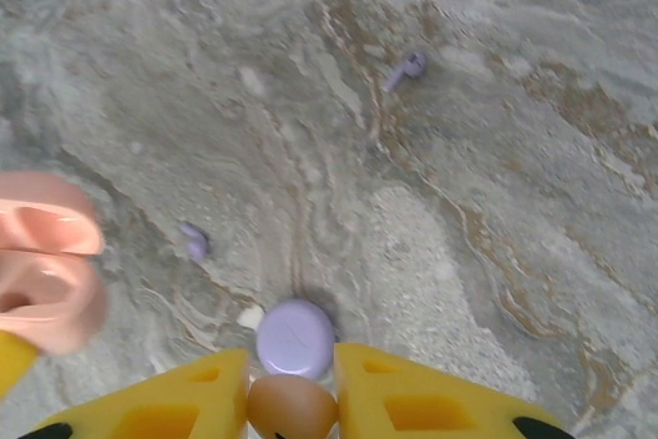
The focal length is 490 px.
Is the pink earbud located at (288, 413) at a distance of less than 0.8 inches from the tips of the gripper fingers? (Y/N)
Y

